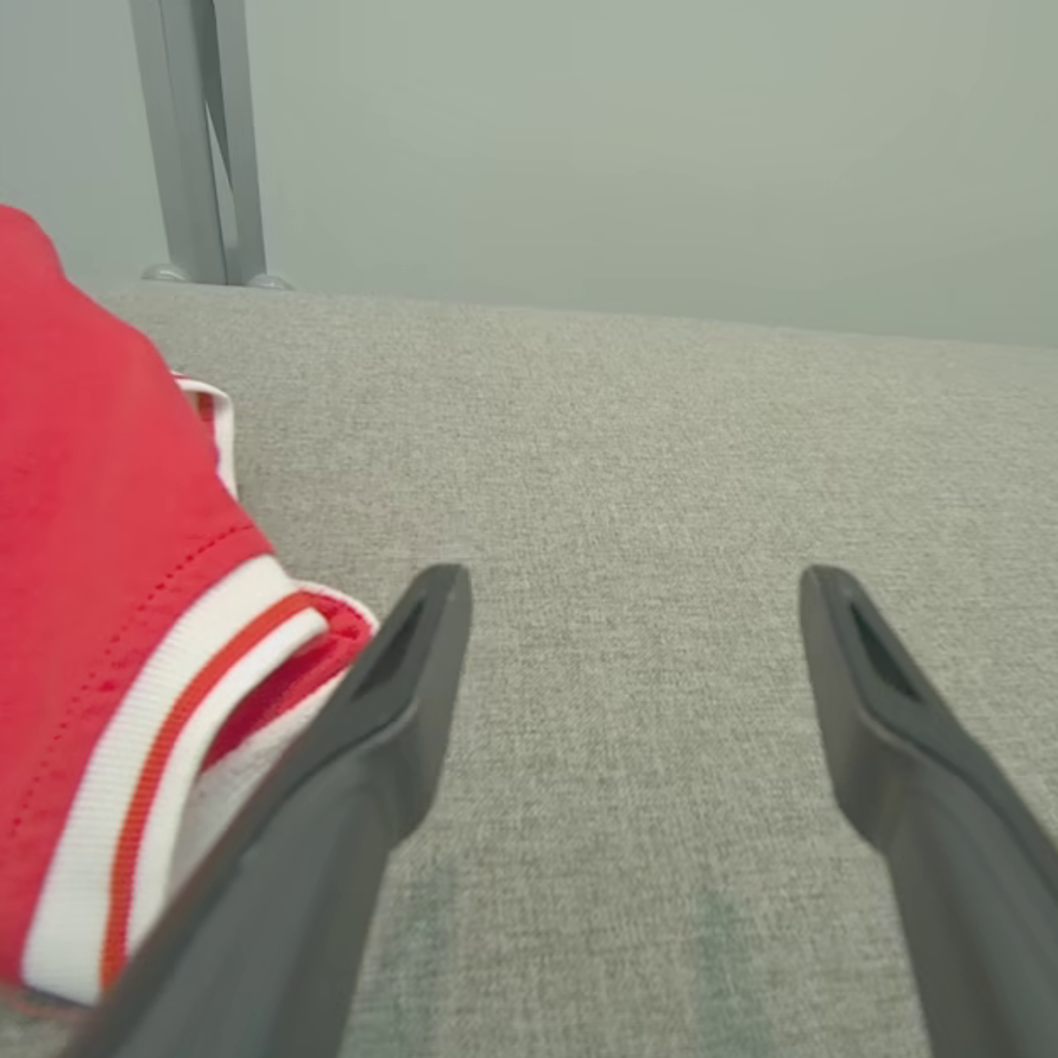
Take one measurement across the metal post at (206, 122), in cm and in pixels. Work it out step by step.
Actual size ≈ 6.1 cm
Edge pixels: (149, 128), (250, 119)
Size in pixels = √((250 - 149)² + (128 - 119)²) = 101 px
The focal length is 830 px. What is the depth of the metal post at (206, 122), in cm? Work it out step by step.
Depth = focal length · actual size / size in pixels = 830 · 6.1 / 101 = 50.1 cm
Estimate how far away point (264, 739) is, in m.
0.12
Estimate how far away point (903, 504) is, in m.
0.23
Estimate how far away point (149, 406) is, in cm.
14.3
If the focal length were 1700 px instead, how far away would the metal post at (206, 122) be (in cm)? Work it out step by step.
Depth = focal length · actual size / size in pixels = 1700 · 6.1 / 101 = 102.7 cm
